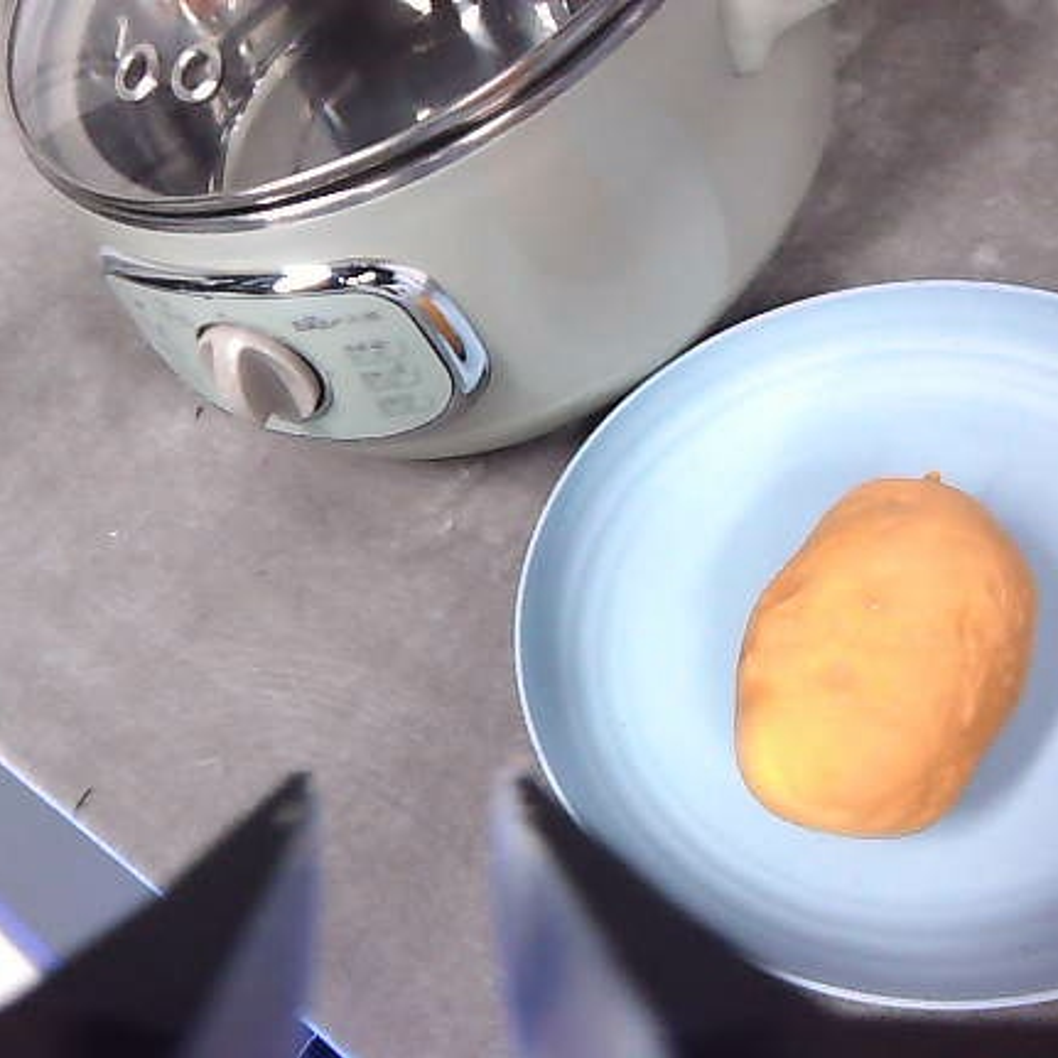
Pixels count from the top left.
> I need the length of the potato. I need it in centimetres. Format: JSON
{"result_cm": 8.9}
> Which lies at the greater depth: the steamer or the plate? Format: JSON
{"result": "plate"}
